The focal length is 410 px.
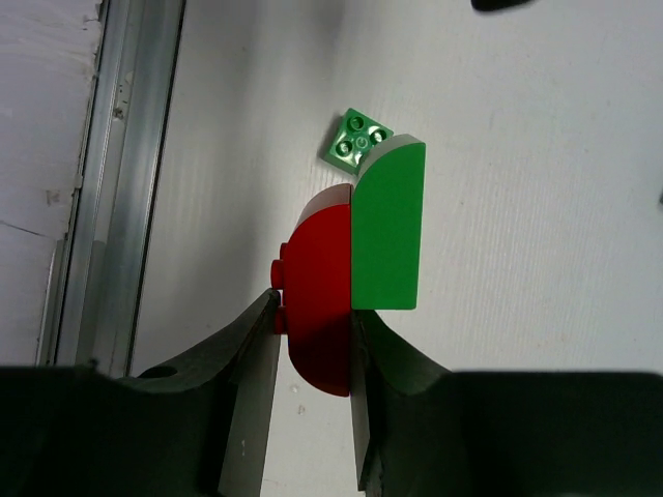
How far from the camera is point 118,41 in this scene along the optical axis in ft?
0.783

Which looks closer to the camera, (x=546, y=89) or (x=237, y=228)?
(x=237, y=228)

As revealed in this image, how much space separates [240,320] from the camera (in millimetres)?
111

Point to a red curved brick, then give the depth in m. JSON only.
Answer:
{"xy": [322, 295], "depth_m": 0.117}

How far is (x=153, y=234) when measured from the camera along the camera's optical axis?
0.241 meters

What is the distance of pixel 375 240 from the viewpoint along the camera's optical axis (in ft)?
0.362

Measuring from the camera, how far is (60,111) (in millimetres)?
222

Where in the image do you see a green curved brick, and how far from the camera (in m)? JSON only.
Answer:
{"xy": [388, 229], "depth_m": 0.109}

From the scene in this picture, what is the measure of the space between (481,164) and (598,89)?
0.115 m

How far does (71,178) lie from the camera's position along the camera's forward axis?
0.224 m

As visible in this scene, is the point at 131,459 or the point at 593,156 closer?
the point at 131,459

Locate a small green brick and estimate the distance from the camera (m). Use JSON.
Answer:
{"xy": [357, 140], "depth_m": 0.245}

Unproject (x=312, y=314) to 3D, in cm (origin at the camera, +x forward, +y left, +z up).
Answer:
(11.9, 0.6, -1.7)

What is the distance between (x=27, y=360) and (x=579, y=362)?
372 mm

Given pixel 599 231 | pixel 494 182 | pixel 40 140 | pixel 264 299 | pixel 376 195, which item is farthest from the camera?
pixel 599 231

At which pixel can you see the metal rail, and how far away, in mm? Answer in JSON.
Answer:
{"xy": [115, 155], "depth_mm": 240}

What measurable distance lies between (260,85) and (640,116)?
0.290 m

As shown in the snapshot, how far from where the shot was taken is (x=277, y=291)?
14.3cm

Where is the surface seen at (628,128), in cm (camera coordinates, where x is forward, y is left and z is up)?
(30.9, -22.9, 9.7)

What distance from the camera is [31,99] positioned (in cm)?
21.9

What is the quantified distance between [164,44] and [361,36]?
0.402 feet
